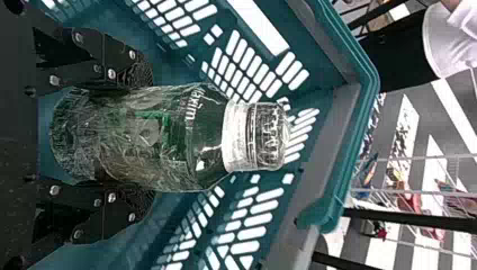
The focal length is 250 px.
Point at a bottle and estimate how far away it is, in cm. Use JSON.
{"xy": [165, 137], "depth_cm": 14.0}
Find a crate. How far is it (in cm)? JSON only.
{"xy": [249, 225], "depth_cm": 23.2}
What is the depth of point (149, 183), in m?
0.155
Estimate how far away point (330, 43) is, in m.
0.242
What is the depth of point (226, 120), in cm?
14.5
